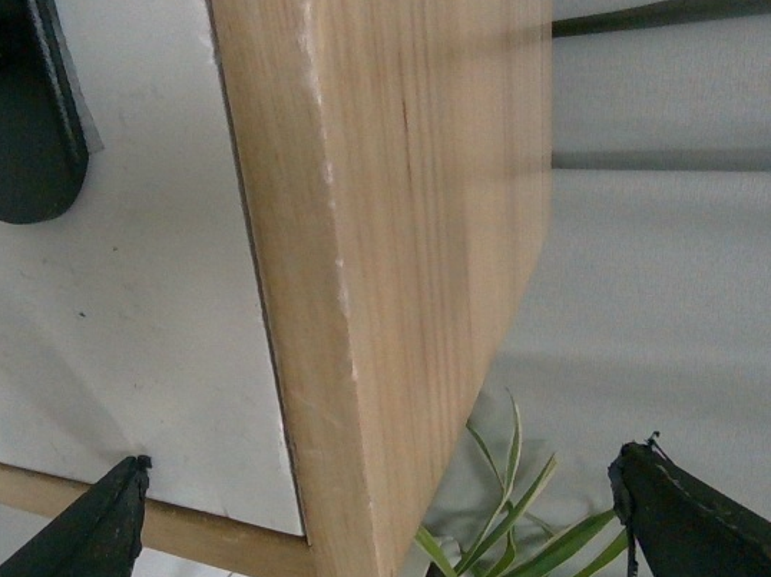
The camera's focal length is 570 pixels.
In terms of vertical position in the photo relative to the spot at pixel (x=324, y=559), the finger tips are further up.
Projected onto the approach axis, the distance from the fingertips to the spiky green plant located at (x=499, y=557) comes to 8.9 inches.
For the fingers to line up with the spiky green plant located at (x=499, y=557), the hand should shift 5.5 inches right.
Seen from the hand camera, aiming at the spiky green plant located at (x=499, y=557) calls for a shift down.
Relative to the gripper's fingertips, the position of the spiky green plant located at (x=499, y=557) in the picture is lower.
